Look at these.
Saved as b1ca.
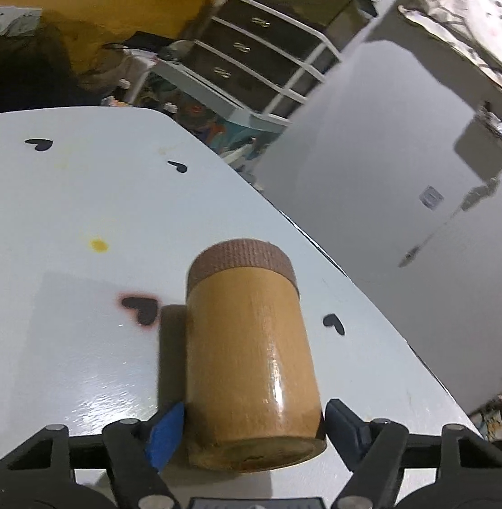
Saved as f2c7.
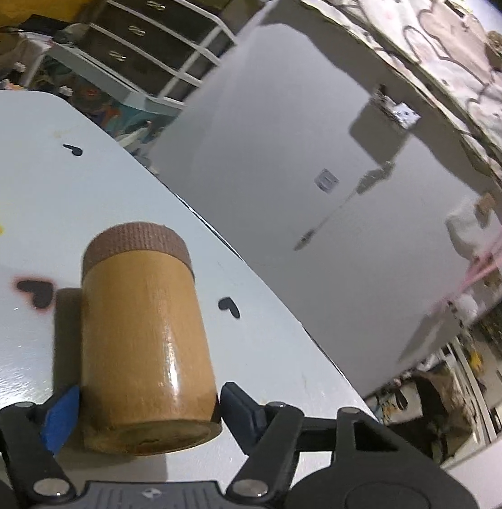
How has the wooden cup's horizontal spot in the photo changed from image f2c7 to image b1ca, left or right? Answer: Right
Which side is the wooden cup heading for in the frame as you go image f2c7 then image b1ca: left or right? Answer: Right
